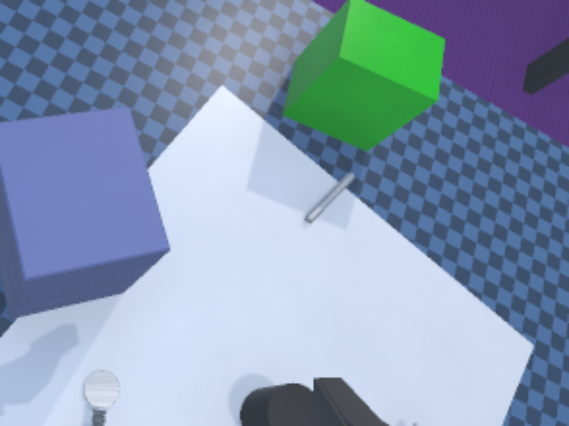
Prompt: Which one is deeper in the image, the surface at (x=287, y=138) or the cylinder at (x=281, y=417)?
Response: the surface at (x=287, y=138)

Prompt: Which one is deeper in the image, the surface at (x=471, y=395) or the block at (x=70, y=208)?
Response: the surface at (x=471, y=395)

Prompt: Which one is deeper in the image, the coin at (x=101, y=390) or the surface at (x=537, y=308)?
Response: the surface at (x=537, y=308)

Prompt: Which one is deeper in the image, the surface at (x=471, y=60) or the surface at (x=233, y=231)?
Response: the surface at (x=471, y=60)

